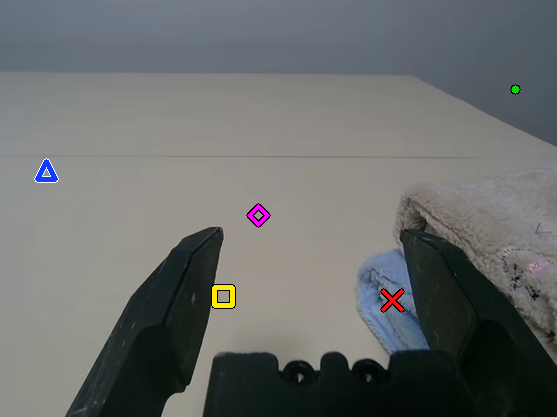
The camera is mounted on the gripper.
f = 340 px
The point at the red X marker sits 0.175 metres from the camera.
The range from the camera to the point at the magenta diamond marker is 0.295 metres.
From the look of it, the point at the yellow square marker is 0.211 metres from the camera.
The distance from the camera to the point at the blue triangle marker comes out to 0.380 metres.
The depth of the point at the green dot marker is 0.965 metres.
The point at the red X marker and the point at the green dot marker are 1.078 metres apart.
